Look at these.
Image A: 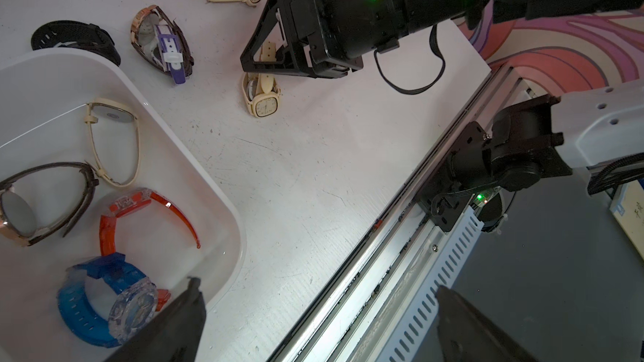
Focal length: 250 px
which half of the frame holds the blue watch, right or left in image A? Left.
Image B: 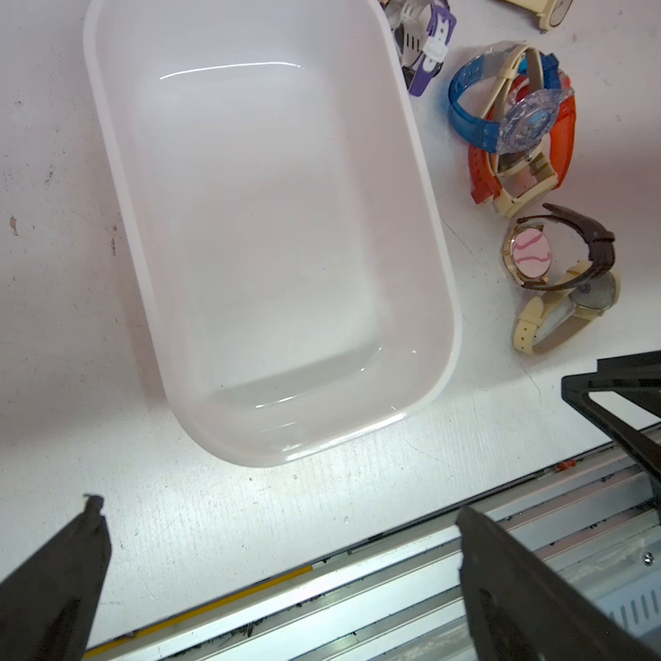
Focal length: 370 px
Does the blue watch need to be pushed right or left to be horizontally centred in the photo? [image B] Left.
